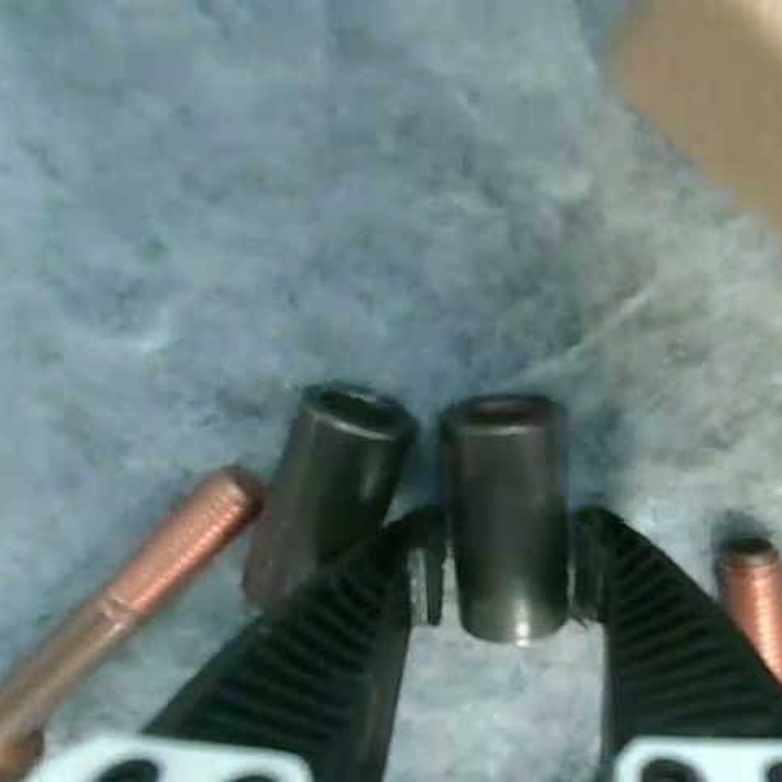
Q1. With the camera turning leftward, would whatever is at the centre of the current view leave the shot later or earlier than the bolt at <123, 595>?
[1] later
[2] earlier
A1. 2

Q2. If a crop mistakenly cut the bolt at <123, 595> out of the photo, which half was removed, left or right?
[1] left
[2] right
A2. 1

